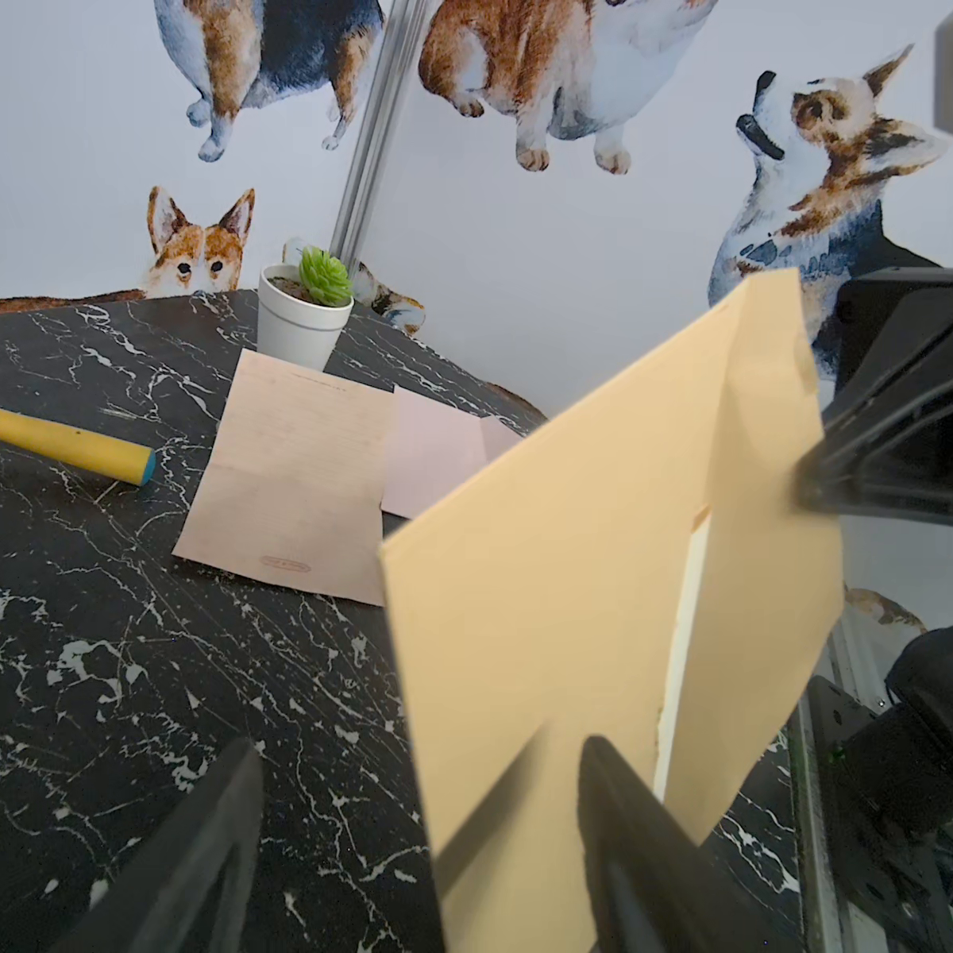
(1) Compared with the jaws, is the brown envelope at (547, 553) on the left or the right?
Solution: Right.
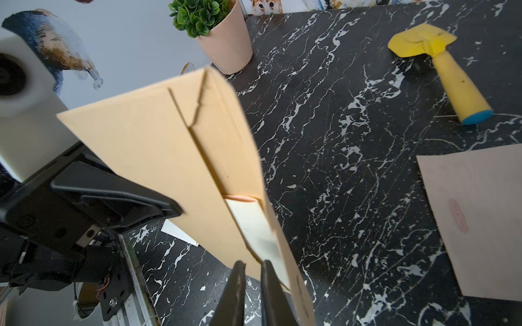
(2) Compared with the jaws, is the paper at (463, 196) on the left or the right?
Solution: Right.
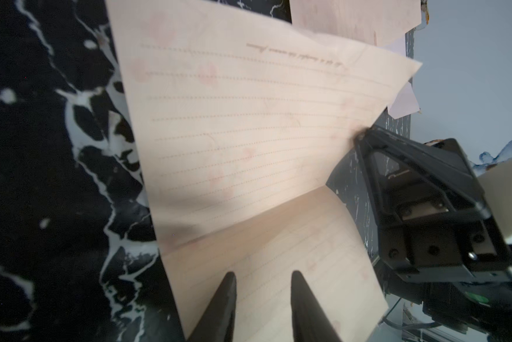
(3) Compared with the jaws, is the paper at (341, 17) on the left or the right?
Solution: Right.
